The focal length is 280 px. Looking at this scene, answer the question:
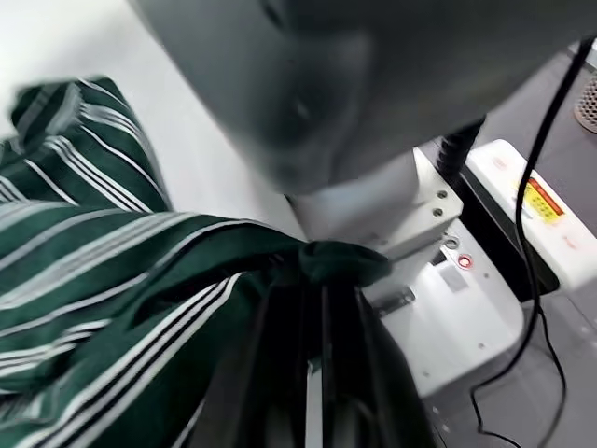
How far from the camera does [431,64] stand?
2.89 inches

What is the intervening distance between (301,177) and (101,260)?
4.10 inches

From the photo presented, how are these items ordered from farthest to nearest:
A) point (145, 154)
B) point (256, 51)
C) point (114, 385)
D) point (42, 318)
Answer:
point (145, 154), point (42, 318), point (114, 385), point (256, 51)

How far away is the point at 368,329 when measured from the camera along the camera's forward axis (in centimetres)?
6.6

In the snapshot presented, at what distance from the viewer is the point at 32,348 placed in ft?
0.412

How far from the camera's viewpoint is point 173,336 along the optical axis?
0.098m

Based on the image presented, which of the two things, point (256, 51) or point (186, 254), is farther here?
point (186, 254)

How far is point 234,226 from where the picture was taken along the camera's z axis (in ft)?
0.368

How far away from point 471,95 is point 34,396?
7.95 inches

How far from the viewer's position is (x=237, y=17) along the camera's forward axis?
6.4cm

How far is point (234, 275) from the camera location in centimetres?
10.0

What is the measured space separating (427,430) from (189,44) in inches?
4.11

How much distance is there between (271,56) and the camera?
0.219 feet

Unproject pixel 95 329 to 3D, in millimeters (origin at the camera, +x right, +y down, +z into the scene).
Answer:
(-88, 35, 118)

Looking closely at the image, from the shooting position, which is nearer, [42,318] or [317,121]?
[317,121]

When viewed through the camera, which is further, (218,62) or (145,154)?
(145,154)

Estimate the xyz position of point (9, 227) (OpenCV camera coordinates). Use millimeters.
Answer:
(-161, -10, 152)

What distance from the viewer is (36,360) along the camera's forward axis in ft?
0.398

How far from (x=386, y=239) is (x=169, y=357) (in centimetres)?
16.8

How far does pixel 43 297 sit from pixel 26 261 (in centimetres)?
2.6

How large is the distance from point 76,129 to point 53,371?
201 millimetres

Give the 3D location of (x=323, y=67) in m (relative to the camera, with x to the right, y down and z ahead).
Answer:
(0.004, -0.042, 0.067)

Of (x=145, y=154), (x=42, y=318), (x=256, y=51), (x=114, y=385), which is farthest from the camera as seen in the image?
(x=145, y=154)
